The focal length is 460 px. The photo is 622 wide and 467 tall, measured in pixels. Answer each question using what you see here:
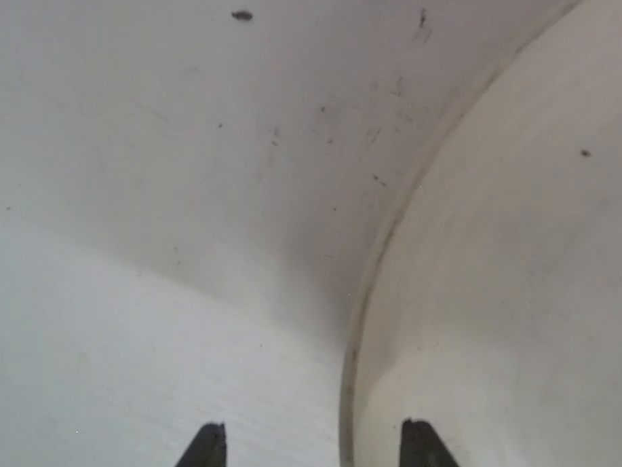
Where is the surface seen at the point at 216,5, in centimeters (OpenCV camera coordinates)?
(-2.3, -5.3, 10.8)

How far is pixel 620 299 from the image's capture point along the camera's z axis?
0.380 ft

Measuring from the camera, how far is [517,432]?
126 millimetres

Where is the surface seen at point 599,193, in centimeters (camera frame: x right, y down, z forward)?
(7.1, -1.0, 11.0)

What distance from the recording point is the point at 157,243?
0.398ft

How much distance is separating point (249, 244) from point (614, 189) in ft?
0.299

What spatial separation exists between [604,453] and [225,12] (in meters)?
0.144

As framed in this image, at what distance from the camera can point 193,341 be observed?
12.6 cm

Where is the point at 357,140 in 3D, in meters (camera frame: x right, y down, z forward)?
(0.012, -0.022, 0.112)

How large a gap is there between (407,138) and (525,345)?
59 millimetres

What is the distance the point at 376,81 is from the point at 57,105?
81mm

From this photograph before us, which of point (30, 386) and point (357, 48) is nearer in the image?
point (357, 48)

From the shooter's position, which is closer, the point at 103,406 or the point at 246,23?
the point at 246,23

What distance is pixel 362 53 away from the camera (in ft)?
0.354

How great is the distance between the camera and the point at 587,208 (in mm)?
112

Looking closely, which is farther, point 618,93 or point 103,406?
point 103,406

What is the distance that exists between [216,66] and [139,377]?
0.080 meters

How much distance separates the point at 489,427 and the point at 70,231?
0.397 feet

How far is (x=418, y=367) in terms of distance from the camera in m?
0.122

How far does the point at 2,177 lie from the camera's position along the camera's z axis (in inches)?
4.74

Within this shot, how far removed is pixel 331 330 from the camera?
0.124 metres
